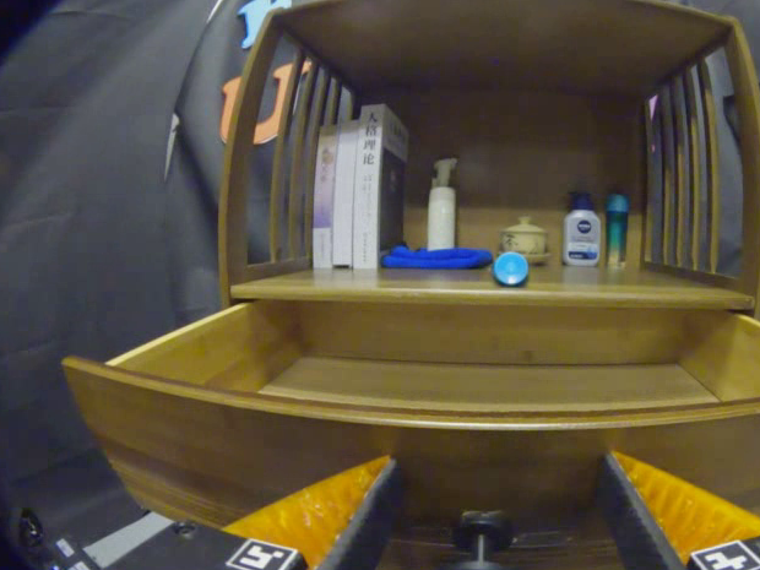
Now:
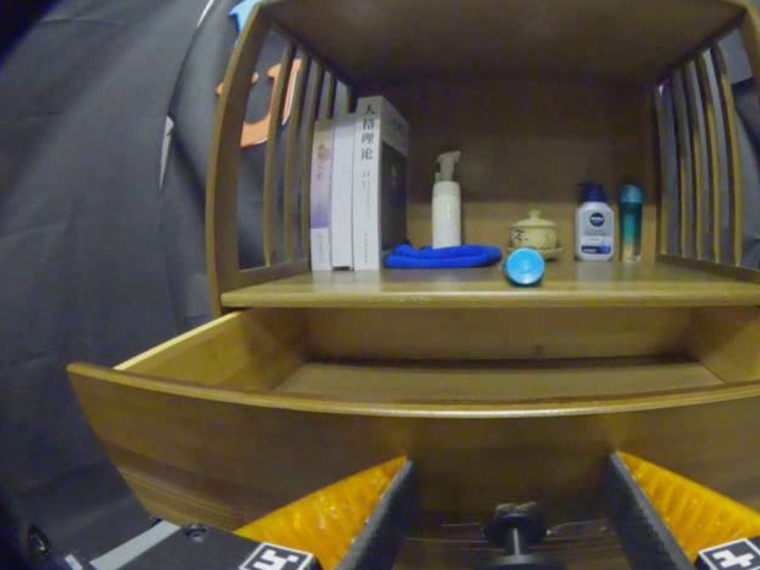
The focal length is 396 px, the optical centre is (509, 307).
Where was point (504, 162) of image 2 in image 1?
[498, 170]
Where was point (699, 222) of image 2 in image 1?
[680, 231]
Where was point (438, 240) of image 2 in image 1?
[433, 243]
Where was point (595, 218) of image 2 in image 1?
[582, 226]
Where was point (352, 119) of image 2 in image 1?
[355, 126]
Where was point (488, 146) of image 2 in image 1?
[484, 154]
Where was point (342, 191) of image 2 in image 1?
[344, 194]
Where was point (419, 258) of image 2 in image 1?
[414, 258]
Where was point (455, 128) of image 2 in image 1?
[453, 136]
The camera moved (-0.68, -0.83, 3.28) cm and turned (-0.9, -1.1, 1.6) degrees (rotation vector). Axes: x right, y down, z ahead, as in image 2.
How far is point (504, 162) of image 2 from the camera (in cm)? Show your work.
Same point in image 1: (498, 170)
Lens distortion: too large to triangulate
Estimated depth: about 60.4 cm
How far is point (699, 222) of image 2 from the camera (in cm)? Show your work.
Same point in image 1: (680, 231)
Lens distortion: too large to triangulate
Estimated depth: about 47.4 cm
